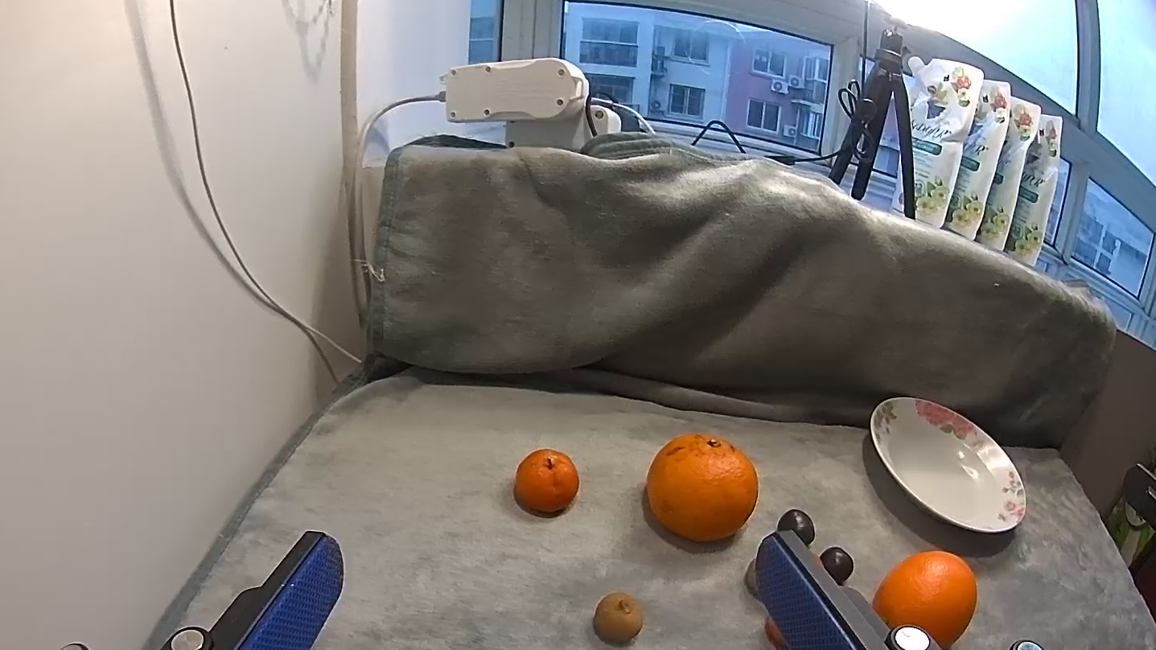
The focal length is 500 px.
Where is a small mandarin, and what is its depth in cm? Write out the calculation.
Pixel: (548, 481)
Endpoints: (538, 515), (555, 450)
Size in pixels = sqrt((555 - 538)^2 + (515 - 450)^2) = 67 px
Real size: about 4.3 cm
Depth = focal length * real size / size in pixels = 500 * 4.3 / 67 = 32.1 cm
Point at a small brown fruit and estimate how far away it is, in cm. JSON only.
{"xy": [618, 616], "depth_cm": 23.5}
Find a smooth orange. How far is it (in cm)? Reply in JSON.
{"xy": [924, 597], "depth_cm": 19.8}
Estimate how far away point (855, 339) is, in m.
0.362
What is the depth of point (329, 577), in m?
0.099
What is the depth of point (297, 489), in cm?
31.2
